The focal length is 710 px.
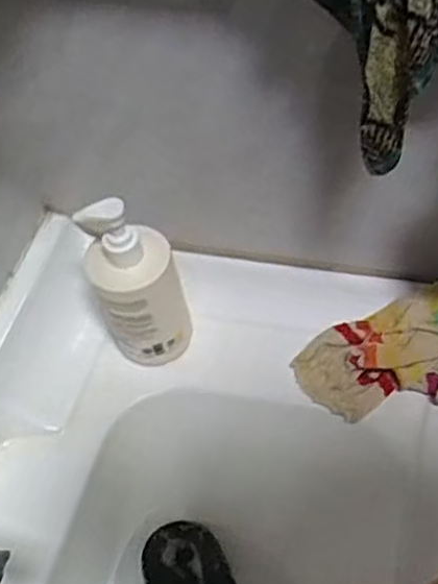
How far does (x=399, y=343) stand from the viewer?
0.656 metres

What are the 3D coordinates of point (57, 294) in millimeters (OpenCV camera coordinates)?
(-162, 7, 764)

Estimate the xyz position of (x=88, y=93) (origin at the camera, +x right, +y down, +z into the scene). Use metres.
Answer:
(-0.111, -0.170, 0.679)

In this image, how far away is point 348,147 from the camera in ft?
2.039

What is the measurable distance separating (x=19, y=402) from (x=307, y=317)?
0.297 meters

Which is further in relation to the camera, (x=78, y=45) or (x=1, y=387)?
(x=1, y=387)

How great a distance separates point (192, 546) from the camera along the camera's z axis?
0.698 m

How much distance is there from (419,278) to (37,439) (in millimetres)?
413

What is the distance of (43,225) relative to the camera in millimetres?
772

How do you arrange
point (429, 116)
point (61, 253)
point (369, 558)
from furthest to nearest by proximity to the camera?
1. point (61, 253)
2. point (369, 558)
3. point (429, 116)

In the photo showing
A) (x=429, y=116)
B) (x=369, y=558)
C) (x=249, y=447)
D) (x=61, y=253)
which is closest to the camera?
(x=429, y=116)

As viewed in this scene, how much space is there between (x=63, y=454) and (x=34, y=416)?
0.046 metres

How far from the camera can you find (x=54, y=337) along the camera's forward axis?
2.464 feet

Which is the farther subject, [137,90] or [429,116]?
[137,90]

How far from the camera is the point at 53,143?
72.5cm

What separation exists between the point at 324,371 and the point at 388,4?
37.2 centimetres

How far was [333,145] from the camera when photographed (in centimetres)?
62.7

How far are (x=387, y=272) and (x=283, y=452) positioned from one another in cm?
21.3

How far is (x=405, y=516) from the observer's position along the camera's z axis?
2.061 ft

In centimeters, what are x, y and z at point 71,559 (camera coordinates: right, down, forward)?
(-14.5, 26.5, 69.5)

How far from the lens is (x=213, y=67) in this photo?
0.612 m

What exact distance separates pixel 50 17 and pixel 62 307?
27.2cm

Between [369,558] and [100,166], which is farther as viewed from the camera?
[100,166]
